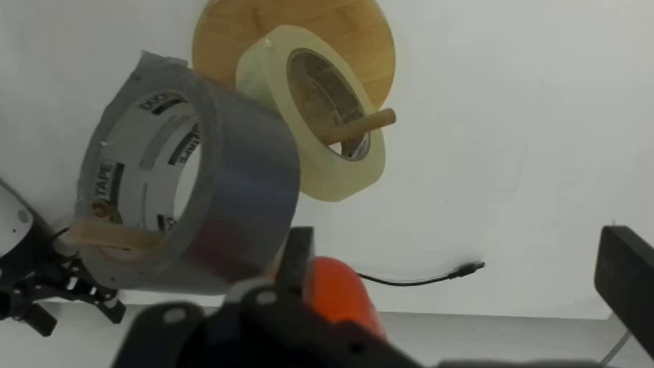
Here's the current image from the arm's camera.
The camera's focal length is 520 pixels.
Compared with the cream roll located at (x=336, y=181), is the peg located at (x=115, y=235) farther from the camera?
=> no
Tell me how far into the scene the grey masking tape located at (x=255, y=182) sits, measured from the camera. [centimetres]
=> approximately 22.2 centimetres
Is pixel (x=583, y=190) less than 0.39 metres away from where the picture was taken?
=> no
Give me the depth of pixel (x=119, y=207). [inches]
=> approximately 10.5 inches
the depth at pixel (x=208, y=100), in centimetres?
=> approximately 21.8 centimetres
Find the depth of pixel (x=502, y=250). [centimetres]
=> approximately 57.8 centimetres
